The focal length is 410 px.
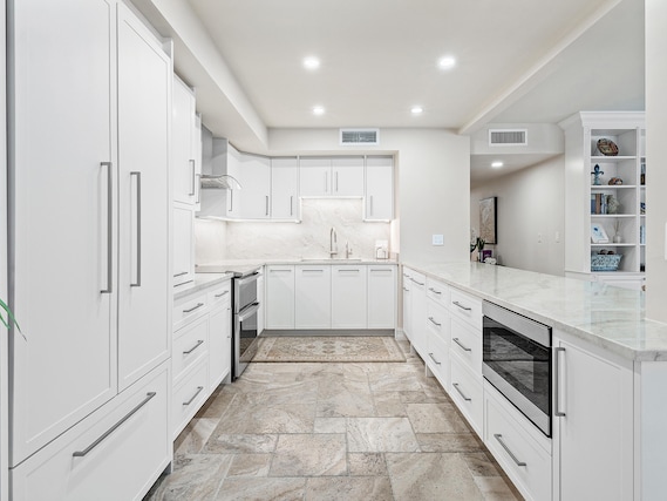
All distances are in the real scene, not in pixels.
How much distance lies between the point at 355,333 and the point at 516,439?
3.30 meters

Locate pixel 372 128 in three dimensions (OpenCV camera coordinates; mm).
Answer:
(463, -1461, 4857)

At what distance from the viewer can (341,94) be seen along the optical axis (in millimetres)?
3774

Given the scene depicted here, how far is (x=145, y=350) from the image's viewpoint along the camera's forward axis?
66.5 inches

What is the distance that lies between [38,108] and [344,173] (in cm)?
421

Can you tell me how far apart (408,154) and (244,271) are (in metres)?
2.56

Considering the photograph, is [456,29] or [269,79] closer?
[456,29]

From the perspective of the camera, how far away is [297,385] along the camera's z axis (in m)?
3.25

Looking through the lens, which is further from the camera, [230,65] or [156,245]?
[230,65]

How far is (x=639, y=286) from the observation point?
15.0 ft

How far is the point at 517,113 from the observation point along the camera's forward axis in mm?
4407

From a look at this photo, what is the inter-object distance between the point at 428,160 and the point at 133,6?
3.69 m

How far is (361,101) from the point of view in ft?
13.0

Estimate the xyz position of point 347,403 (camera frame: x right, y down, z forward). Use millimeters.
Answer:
(100, 1086, 2889)

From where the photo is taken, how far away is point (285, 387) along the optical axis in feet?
10.5

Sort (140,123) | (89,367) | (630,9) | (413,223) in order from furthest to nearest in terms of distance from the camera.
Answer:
1. (413,223)
2. (630,9)
3. (140,123)
4. (89,367)

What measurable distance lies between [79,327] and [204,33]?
2080mm

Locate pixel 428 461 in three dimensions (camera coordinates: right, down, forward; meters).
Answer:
(0.50, 1.10, 2.12)

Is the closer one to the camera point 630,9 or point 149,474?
point 149,474

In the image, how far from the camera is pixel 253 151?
4972 mm

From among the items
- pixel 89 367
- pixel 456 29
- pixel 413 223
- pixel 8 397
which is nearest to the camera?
pixel 8 397

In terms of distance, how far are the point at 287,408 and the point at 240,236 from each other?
3080mm

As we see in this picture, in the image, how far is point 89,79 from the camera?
4.31 ft
